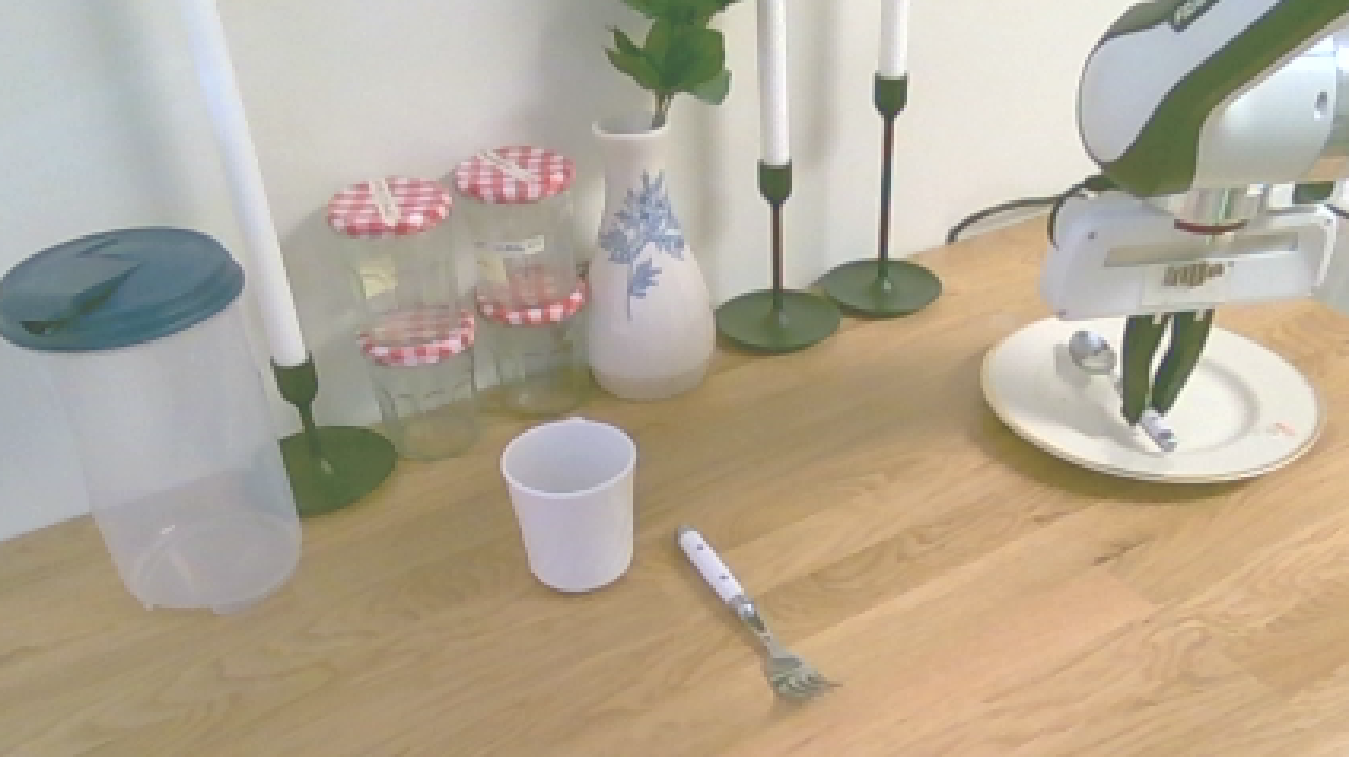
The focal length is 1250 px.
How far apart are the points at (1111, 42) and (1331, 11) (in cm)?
14.3
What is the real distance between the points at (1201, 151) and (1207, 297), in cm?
22.0
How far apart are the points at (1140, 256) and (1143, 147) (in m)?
0.183
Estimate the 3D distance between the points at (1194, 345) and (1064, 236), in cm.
14.5
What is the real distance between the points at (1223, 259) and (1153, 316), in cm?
5.7
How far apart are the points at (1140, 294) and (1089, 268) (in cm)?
4.6
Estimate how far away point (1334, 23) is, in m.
0.534
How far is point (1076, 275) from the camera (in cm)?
81.2
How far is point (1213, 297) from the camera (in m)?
0.844
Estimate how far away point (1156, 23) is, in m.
0.618
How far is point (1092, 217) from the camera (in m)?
0.791
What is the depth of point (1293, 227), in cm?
82.1
